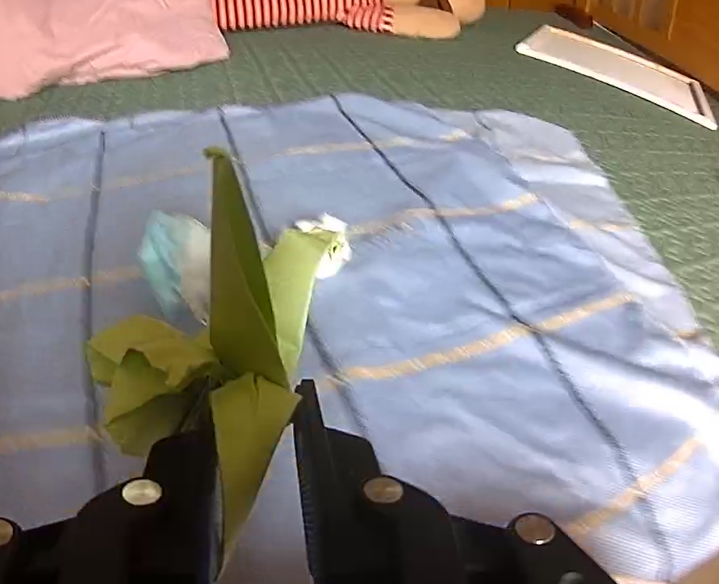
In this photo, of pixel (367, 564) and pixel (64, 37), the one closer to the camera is pixel (367, 564).
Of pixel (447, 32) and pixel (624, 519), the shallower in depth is pixel (624, 519).
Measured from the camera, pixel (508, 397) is 33.7 cm away.
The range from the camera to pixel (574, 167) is 57.4 cm.
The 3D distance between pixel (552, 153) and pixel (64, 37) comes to 81.3 cm.
